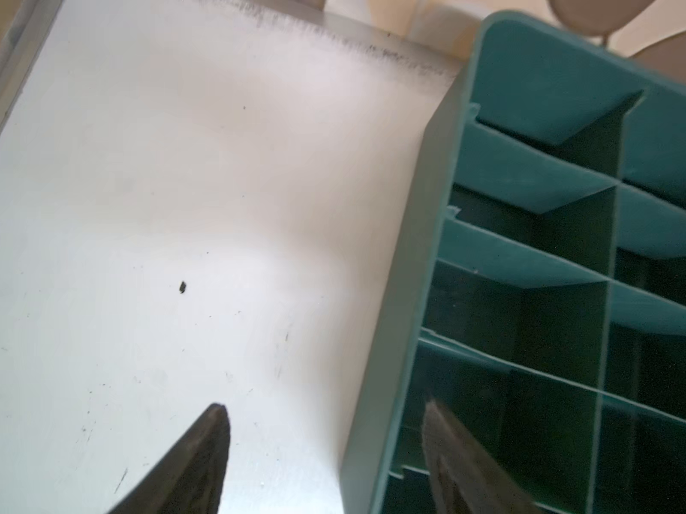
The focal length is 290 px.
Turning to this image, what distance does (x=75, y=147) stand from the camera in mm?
193

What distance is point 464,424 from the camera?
0.214 m

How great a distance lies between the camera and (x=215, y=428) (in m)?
0.081

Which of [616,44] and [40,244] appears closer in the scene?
[40,244]

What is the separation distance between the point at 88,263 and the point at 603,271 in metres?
0.326

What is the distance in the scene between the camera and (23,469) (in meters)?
0.159

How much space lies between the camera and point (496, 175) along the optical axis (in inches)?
8.25

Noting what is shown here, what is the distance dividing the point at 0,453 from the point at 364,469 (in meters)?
0.214

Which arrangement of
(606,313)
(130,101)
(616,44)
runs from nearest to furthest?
(606,313) → (130,101) → (616,44)

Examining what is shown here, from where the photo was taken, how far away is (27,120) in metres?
0.190

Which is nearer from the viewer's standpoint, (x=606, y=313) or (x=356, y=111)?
(x=606, y=313)

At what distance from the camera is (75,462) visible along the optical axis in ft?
0.541

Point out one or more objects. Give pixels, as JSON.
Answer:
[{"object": "tray", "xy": [398, 289]}]

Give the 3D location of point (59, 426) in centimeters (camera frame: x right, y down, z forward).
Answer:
(-17.4, 9.7, 16.6)

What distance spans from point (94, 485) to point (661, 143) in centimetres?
42.2

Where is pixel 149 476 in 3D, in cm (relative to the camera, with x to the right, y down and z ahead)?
(-4.4, 4.6, 6.2)

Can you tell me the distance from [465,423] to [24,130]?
0.370 m

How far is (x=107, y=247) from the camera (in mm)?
187
